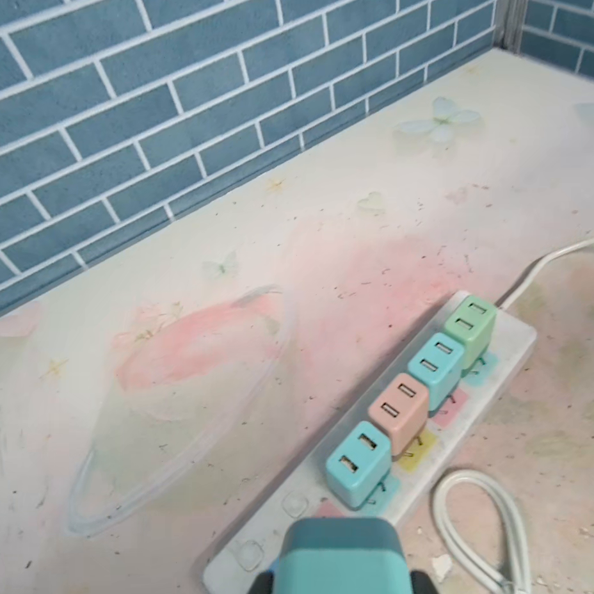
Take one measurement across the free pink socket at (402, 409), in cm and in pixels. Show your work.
Physical size ≈ 4.0 cm
Opposite edges: (383, 431), (423, 386)
Apparent size = √((423 − 383)² + (431 − 386)²) = 60 px
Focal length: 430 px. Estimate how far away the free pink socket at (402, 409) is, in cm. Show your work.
Distance = focal length × physical size ÷ apparent size = 430 × 4.0 ÷ 60 = 28.7 cm
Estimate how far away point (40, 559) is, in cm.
33.8
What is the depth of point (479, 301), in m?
0.329
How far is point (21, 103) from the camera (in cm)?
43.0
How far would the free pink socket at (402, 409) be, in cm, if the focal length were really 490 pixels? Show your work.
Distance = focal length × physical size ÷ apparent size = 490 × 4.0 ÷ 60 = 32.7 cm
